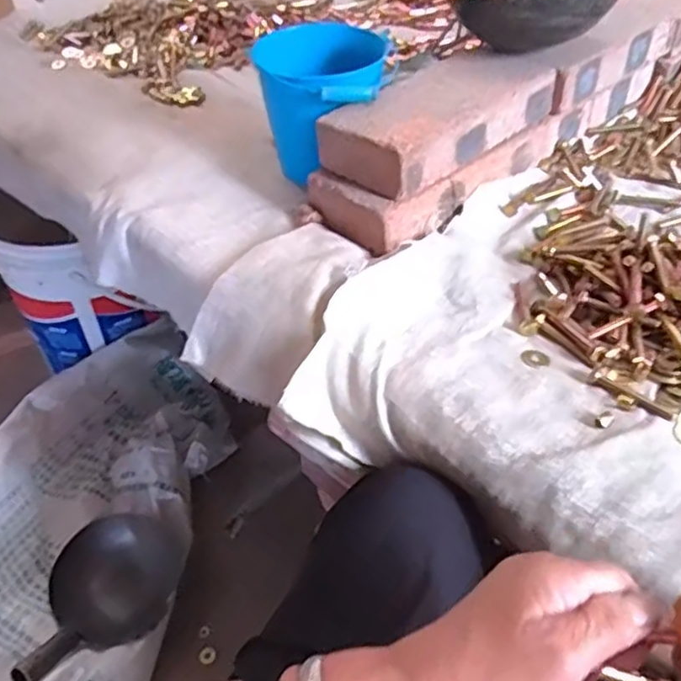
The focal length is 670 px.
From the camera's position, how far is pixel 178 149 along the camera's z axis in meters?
0.764

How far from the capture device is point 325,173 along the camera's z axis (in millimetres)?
640

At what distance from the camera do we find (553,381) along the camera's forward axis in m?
0.511

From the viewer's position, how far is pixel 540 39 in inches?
25.95

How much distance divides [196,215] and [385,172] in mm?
204

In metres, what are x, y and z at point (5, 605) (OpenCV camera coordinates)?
(-0.427, 0.338, 0.848)

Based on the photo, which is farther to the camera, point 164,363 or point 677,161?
point 164,363

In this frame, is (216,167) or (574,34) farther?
(216,167)

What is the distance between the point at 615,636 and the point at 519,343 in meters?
0.288

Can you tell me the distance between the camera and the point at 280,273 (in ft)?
1.909

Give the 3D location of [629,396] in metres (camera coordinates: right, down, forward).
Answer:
(0.211, 0.041, 0.489)

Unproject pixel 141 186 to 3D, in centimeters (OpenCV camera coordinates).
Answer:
(-21.2, -16.4, 71.1)

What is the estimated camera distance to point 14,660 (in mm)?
802

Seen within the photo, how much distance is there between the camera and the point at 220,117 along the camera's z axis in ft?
2.704

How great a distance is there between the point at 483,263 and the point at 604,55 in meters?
0.287

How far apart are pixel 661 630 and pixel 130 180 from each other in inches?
25.09

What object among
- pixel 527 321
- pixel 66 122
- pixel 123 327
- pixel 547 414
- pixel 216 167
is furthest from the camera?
pixel 123 327

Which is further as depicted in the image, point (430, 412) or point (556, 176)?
point (556, 176)

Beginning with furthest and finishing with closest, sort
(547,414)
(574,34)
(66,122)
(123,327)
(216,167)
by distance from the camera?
(123,327) → (66,122) → (216,167) → (574,34) → (547,414)

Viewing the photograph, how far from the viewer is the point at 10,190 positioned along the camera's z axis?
2.818ft

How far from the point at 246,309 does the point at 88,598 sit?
1.795ft

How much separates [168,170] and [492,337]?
410mm

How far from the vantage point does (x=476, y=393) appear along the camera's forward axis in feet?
1.647
